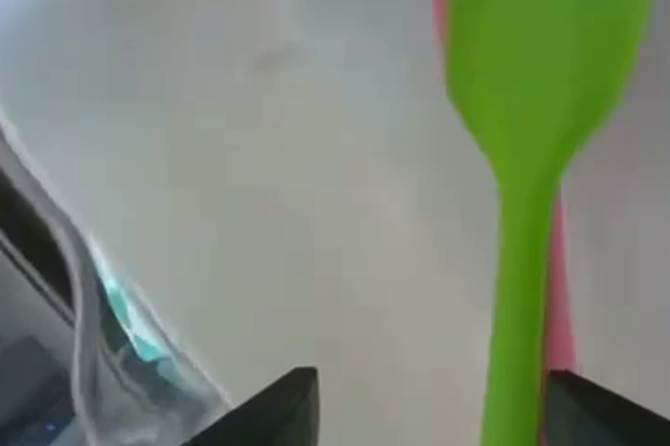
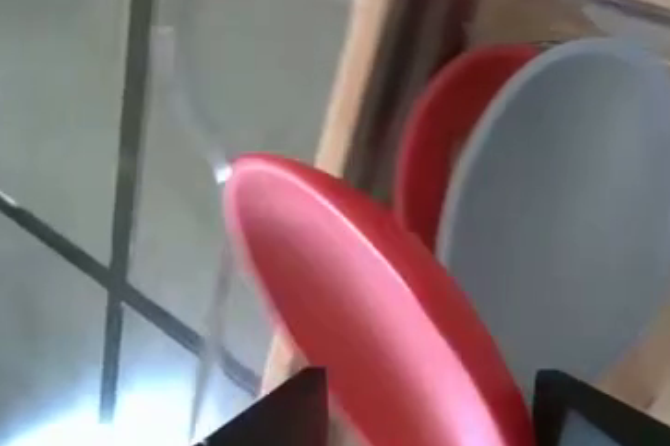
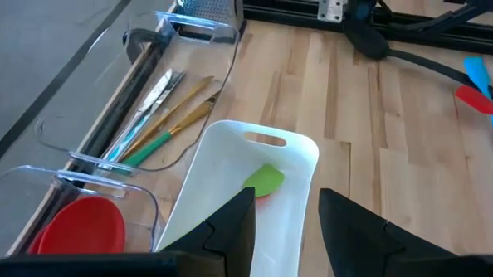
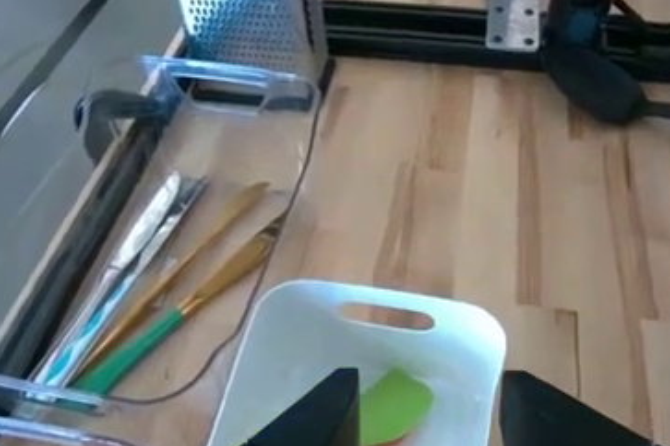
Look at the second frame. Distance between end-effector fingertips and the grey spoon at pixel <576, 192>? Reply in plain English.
About 69 millimeters.
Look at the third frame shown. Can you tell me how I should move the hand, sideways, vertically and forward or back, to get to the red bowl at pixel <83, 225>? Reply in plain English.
Go 193 millimeters left, 107 millimeters down and 129 millimeters forward.
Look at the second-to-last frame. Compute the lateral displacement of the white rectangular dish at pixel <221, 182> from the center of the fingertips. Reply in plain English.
70 millimeters left, roughly.
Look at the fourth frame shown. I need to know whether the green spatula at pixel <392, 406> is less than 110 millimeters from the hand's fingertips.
nope
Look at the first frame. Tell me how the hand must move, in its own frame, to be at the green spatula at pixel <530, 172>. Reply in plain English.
To get to the green spatula at pixel <530, 172>: 18 millimeters right, 38 millimeters up and 14 millimeters forward.
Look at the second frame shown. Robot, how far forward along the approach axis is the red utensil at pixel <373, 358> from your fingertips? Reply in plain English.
Roughly 22 millimeters ahead of the tips.
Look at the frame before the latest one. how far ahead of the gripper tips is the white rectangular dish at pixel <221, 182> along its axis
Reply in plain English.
About 236 millimeters, forward only.
